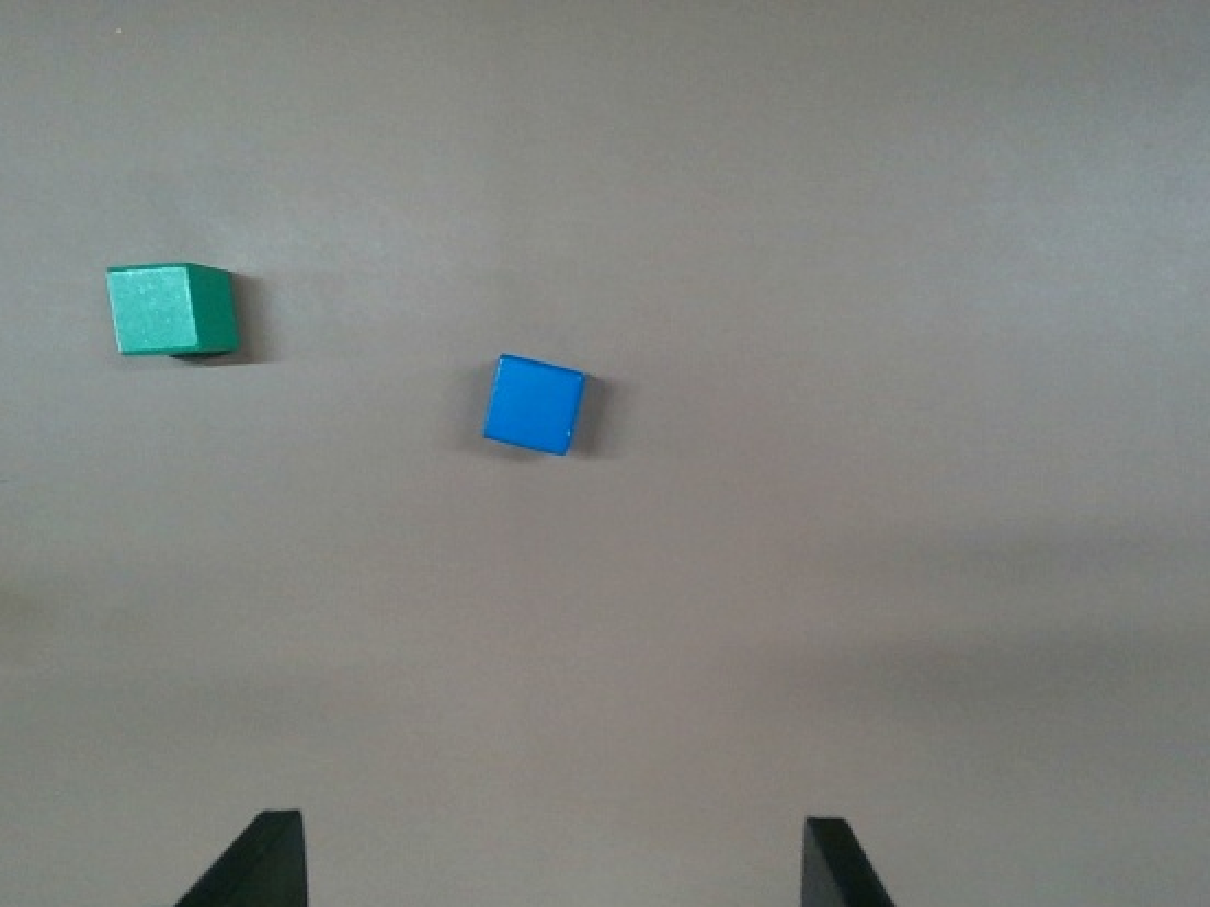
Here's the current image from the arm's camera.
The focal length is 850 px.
**From the camera's view, the space between the green cube located at (x=172, y=307) and the blue block located at (x=533, y=406) lies on which side of the green cube located at (x=172, y=307), right or left?**
right

**The gripper is over the blue block located at (x=533, y=406) and must go to the green cube located at (x=172, y=307). Which way across the image should it move, left or right?**
left

